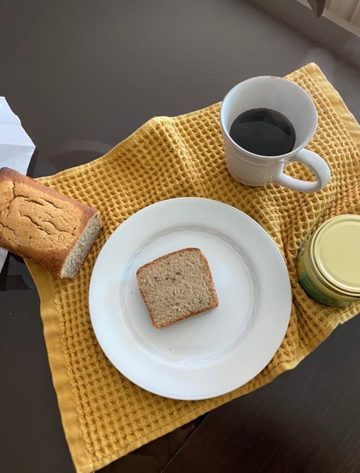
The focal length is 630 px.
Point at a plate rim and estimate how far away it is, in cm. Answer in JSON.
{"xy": [163, 392], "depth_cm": 62.4}
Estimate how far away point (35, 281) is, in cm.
67.9
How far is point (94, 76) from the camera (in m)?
0.761
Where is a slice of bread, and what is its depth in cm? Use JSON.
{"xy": [176, 286], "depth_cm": 65.3}
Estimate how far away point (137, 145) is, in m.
0.715
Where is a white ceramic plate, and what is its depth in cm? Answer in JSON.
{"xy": [204, 334], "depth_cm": 65.2}
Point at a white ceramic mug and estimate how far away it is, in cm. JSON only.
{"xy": [299, 120], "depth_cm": 65.3}
